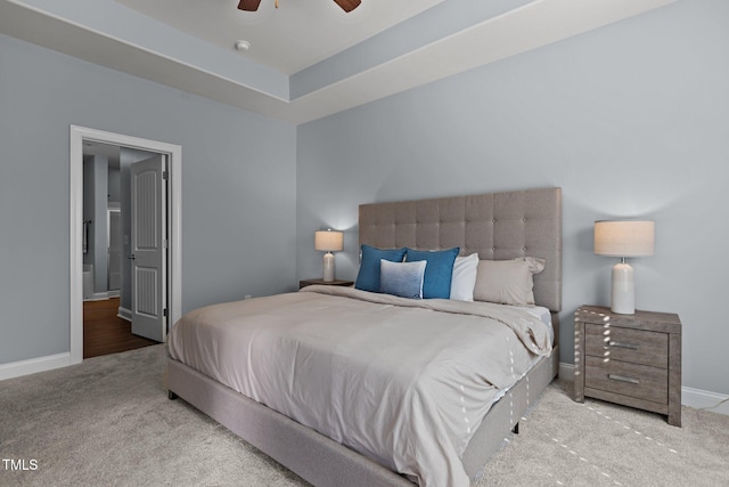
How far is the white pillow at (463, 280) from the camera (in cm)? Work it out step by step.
Opposite edges: (473, 253), (466, 301)
Actual size: about 39.5 cm
Size in pixels = sqrt((473 - 466)^2 + (301 - 253)^2) = 49 px
Focal length: about 360 px
Distance = focal length * actual size / size in pixels = 360 * 39.5 / 49 = 290.2 cm
